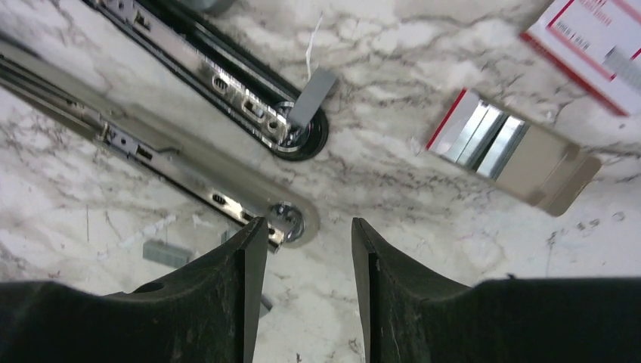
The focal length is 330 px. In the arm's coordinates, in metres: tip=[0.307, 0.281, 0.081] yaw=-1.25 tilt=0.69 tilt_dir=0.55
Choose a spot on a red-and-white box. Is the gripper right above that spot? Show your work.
Red-and-white box: pixel (583, 33)
Where the gripper would land: (333, 191)
Error right in the image ≈ 0.127 m
Error up in the image ≈ 0.086 m
Image right, in the arm's axes = (cos(yaw), sin(yaw)) = (cos(-1.25), sin(-1.25)) = (0.315, -0.949)
Image up, in the arm's axes = (-sin(yaw), cos(yaw)) = (0.949, 0.315)
Move = error right × image right + error up × image up = 0.127 × (0.315, -0.949) + 0.086 × (0.949, 0.315) = (0.122, -0.093) m
Goal = tip + move = (0.307, 0.281) + (0.122, -0.093) = (0.429, 0.188) m
Length of the move = √(0.122² + (-0.093)²) = 0.153 m
Lined up (within 0.02 m)? 0.153 ≥ 0.02, so no
